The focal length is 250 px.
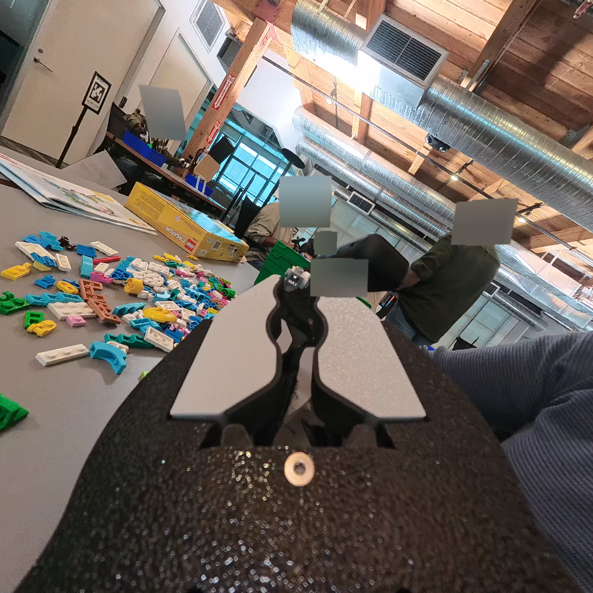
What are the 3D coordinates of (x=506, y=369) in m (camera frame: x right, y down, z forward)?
(0.273, 0.095, 0.323)

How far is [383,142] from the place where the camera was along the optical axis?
4702 millimetres

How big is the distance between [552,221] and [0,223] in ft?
18.31

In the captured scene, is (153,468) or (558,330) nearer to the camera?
(153,468)

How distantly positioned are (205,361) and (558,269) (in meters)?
6.42

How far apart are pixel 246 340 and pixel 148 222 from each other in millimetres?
557

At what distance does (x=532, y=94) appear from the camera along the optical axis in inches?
98.79

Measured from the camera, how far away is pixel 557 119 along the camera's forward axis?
2.56 meters

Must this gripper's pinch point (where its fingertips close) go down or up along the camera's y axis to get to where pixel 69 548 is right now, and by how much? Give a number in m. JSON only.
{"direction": "down", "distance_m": 0.052}

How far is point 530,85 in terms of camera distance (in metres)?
2.45

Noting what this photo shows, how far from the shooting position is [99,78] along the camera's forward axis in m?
2.20

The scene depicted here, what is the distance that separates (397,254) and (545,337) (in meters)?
0.30

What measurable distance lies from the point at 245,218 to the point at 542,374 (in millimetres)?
2295

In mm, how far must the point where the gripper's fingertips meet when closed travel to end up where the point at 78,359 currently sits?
146

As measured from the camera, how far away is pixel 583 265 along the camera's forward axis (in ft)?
13.28

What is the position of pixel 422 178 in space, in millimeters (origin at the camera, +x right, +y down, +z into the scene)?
(2517, -2339, 4951)

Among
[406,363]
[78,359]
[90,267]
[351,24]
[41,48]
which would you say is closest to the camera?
[406,363]

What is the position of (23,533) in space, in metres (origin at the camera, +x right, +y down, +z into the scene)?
(-0.095, 0.082, 0.086)

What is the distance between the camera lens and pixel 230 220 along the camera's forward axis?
4.52 meters

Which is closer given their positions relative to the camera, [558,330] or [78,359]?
[78,359]

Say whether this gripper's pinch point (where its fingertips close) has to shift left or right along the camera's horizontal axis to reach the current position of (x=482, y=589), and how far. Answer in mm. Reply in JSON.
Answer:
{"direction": "right", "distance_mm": 27}

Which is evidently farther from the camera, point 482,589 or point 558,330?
point 558,330

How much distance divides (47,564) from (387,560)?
0.06m

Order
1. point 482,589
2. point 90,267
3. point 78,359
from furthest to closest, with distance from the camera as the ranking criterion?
point 90,267, point 78,359, point 482,589

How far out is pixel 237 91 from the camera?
3.27m

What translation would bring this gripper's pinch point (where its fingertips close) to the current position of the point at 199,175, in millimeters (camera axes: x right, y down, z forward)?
(-990, -1227, 2400)

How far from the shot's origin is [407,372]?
0.246 feet
